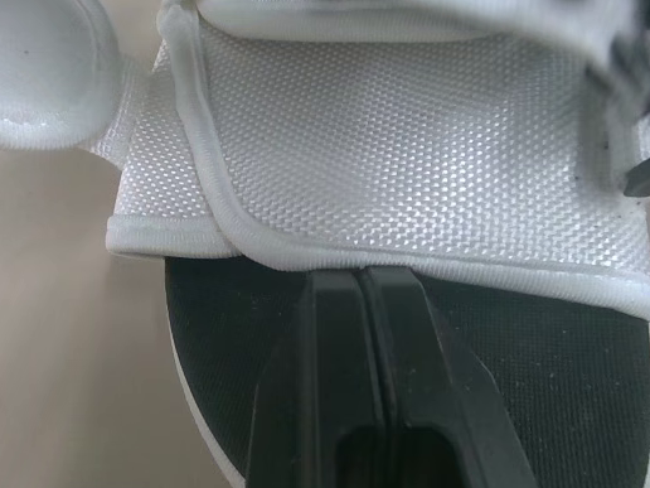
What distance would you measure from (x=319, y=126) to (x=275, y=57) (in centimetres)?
2.3

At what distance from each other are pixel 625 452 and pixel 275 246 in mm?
70

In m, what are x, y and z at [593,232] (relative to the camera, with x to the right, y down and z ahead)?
(0.049, -0.002, 0.091)

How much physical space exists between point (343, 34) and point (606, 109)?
0.05 metres

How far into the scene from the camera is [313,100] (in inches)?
4.09

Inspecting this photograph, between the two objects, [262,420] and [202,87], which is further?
[202,87]

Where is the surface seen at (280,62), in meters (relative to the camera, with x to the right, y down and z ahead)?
(-0.010, -0.040, 0.110)

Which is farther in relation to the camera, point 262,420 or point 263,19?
point 263,19

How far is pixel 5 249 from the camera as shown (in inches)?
5.24

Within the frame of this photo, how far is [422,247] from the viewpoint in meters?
0.09

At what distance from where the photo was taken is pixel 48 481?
10.3 centimetres

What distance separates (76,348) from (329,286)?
0.08m

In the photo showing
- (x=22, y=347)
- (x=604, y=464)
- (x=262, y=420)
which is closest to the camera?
(x=262, y=420)

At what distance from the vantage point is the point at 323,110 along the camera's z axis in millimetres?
102

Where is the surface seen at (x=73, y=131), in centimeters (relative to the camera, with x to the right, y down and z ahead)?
(-5.1, -2.3, 10.0)

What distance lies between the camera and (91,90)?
3.98 inches

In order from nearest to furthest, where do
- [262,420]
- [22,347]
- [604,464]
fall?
[262,420]
[604,464]
[22,347]

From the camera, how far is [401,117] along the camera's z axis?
0.10 meters

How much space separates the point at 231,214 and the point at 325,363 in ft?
0.14

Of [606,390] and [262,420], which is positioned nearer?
[262,420]

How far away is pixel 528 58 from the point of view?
10.1cm

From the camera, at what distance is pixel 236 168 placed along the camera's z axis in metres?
0.10

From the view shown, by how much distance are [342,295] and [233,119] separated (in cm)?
5.3
